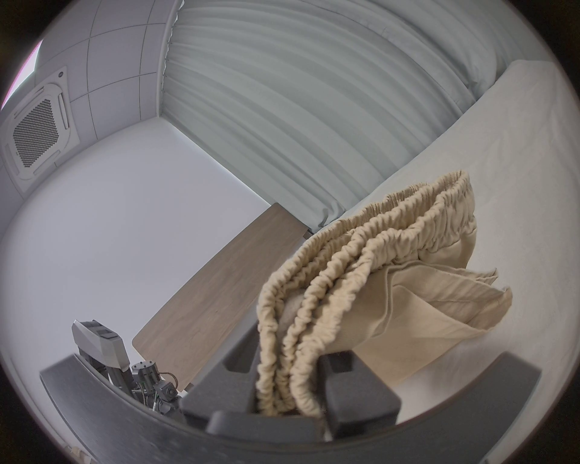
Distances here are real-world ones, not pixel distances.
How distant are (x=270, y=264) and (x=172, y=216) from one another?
2.716 feet

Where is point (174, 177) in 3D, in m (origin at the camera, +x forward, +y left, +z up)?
(1.161, 1.024, 0.493)

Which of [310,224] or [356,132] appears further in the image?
[310,224]

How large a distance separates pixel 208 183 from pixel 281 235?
0.81 m

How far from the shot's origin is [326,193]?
3.806 ft

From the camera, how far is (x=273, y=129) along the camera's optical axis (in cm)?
102.5

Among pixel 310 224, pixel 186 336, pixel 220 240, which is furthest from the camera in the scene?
pixel 310 224

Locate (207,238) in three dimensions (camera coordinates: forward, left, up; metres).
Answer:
(1.060, 0.595, -0.043)

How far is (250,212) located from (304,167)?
1.922 ft

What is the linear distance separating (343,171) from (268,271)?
852 mm

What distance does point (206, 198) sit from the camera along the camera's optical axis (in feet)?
3.96

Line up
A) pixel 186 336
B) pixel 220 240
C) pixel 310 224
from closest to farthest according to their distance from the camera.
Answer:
pixel 186 336, pixel 220 240, pixel 310 224

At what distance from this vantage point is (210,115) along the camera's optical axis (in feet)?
3.72

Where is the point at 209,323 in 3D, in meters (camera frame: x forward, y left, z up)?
(0.765, 0.456, -0.523)

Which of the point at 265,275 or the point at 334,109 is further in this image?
the point at 265,275

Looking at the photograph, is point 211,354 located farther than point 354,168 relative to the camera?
No

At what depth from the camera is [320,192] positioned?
117.6 centimetres

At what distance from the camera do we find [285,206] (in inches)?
53.24

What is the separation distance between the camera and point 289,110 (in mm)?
869

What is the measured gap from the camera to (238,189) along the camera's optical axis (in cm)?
138.9

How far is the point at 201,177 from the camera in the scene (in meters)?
1.28

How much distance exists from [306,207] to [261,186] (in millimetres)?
446

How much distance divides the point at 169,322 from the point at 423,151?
168.7 centimetres
